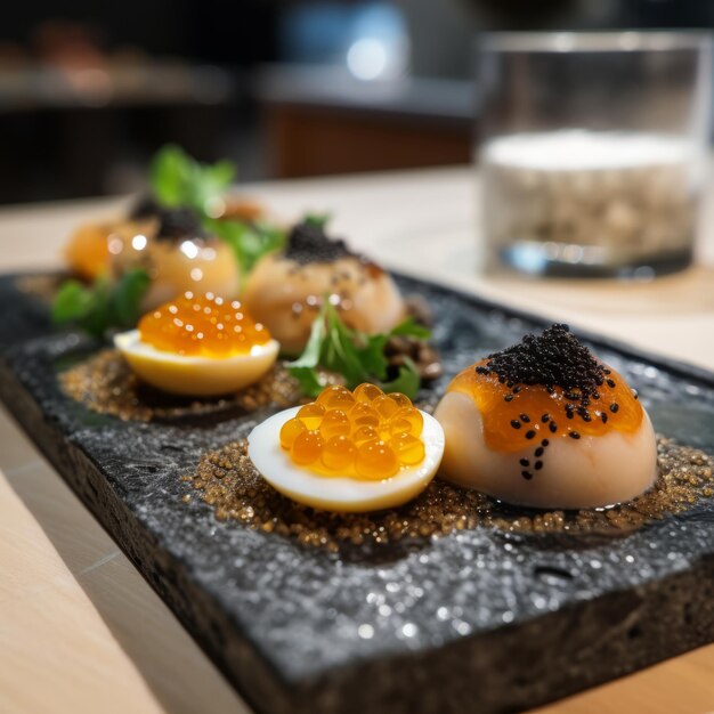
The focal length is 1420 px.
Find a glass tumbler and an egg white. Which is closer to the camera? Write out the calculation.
Glass tumbler: pixel (593, 151), depth ≈ 52.4 cm
Egg white: pixel (560, 462), depth ≈ 32.2 cm
Compare the depths: 32.2 < 52.4
Closer to the camera: egg white
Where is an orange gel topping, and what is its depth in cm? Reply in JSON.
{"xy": [545, 410], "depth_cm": 32.7}
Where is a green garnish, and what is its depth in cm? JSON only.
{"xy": [353, 355], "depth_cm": 38.9}
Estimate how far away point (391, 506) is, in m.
0.318
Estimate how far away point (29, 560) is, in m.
0.327
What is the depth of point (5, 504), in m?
0.353
